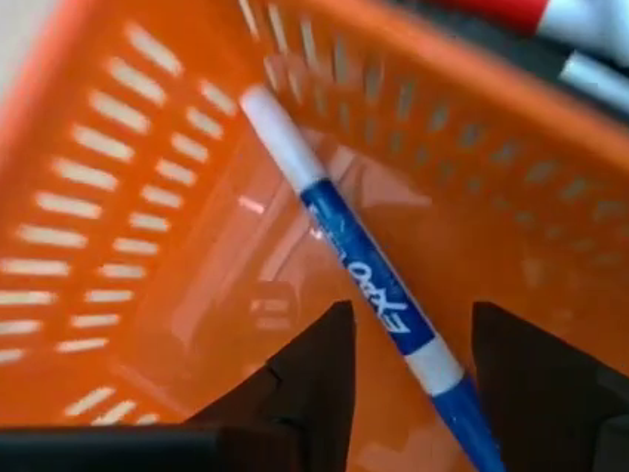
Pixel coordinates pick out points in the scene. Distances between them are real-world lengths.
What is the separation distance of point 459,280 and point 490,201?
0.081ft

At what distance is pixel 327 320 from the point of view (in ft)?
0.31

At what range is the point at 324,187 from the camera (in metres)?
0.12

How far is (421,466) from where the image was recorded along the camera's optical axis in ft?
0.41

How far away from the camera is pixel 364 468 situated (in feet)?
0.42

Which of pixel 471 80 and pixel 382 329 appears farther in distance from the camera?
pixel 382 329

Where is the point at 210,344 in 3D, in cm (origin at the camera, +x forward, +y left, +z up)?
(13.6, 2.8, -3.0)

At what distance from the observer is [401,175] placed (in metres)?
0.13

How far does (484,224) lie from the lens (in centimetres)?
12.4

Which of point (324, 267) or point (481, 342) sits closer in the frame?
point (481, 342)

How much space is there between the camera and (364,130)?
0.371 feet

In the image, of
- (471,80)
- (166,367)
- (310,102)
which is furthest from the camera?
(166,367)

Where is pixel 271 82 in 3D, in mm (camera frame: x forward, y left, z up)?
(119, 10, 38)

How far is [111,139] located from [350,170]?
5.9cm

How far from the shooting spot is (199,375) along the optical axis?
0.446ft

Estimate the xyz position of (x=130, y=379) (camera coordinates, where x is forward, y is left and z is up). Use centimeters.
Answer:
(13.8, 5.0, -4.0)

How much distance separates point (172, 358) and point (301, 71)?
85mm

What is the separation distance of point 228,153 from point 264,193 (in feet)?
0.05

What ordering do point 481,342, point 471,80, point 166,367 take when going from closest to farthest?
point 471,80 < point 481,342 < point 166,367

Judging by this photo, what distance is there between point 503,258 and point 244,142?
0.08 meters

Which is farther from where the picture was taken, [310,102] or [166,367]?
[166,367]

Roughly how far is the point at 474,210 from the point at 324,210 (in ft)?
0.13

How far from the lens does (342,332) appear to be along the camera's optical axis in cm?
9.0
